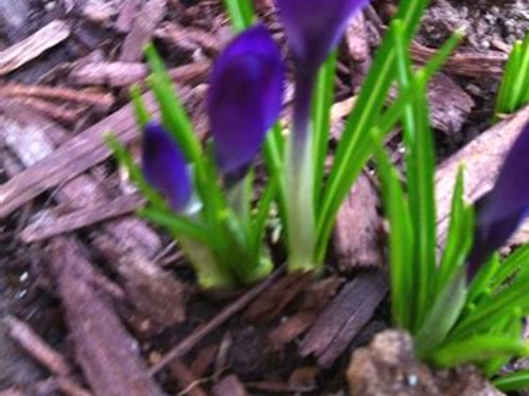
How far into the scene is the dry stick located at 215,323, counting from the camera? I need it in cm.
28.1
At what distance from the camera does the surface at 342,239 appear? I need it in cm.
29.1
What's the distance to the green grass blade located at 376,88 from the camera position? I need it in cm.
27.3
Give me the depth of the flower stem located at 300,179. I need it in cm.
25.8
From where this photo was taken, how far away is the surface at 412,281? I need it in cm.
27.2
Camera-to-surface at 45,102 range? I need it in cm.
31.1
What distance separates the surface at 244,232 from the camera? I need it in cm.
27.1
